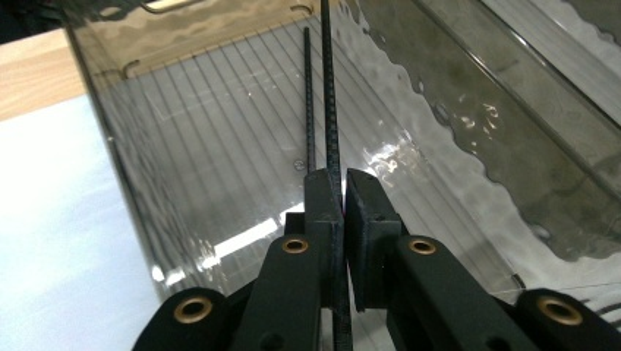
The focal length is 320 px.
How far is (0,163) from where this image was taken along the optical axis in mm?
190

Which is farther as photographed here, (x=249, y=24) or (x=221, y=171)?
(x=249, y=24)

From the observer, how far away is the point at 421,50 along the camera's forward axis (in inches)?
6.70

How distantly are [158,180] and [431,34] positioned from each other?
17.0cm

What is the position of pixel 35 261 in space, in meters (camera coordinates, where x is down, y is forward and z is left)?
(0.046, 0.169, 0.147)

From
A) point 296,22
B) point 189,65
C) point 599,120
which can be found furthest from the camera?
point 296,22

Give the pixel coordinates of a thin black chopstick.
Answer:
(327, 88)

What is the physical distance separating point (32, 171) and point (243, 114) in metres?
0.130

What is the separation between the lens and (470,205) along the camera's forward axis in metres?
0.188

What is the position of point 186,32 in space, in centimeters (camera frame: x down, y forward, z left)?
(-10.2, 22.7, 8.9)

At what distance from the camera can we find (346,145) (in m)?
0.205

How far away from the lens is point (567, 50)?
0.251m

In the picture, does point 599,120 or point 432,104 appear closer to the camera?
point 599,120

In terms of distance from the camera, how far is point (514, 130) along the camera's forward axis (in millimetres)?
141

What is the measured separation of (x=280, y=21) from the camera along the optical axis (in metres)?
0.244

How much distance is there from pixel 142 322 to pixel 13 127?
0.152 metres

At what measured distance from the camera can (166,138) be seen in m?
0.200

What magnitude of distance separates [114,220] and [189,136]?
65 millimetres
